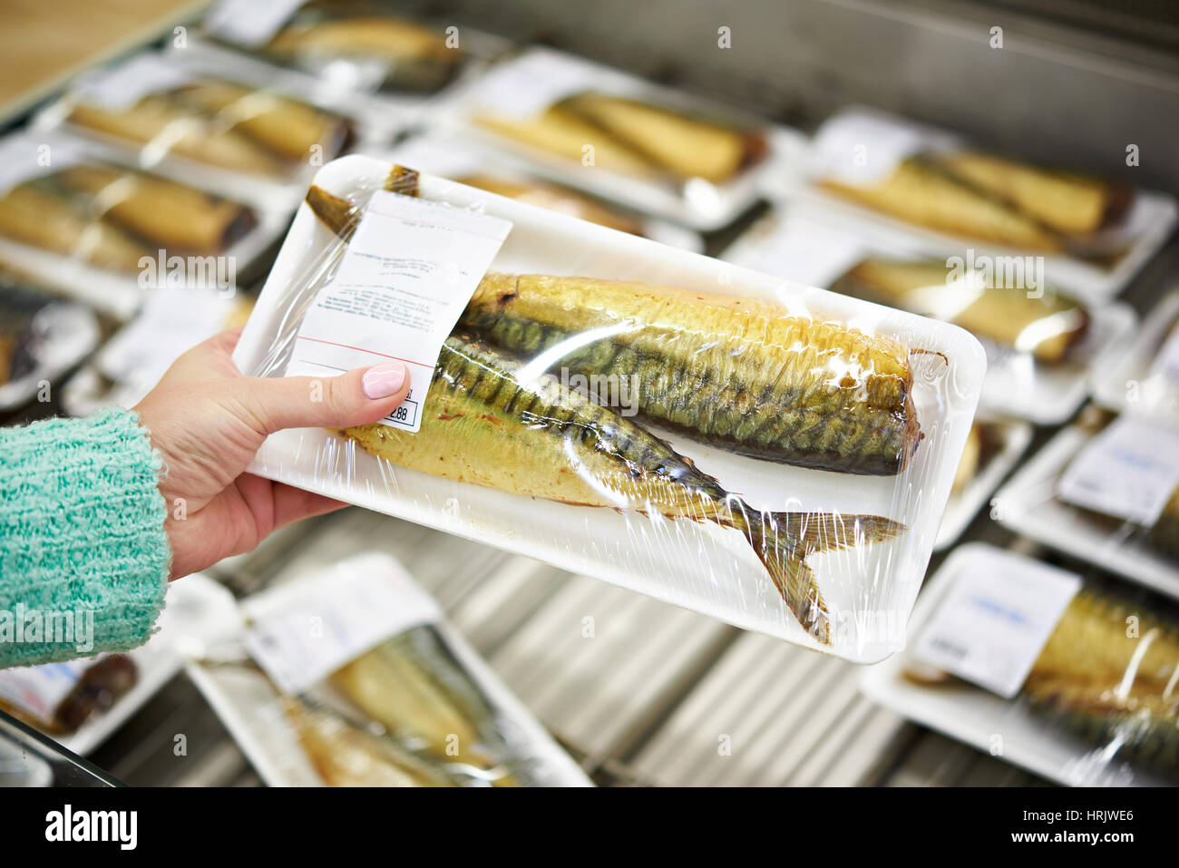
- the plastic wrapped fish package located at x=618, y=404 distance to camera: 55.0 centimetres
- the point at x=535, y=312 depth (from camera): 56.3 centimetres
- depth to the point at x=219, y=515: 60.2 centimetres
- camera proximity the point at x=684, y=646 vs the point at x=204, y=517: The point at x=204, y=517
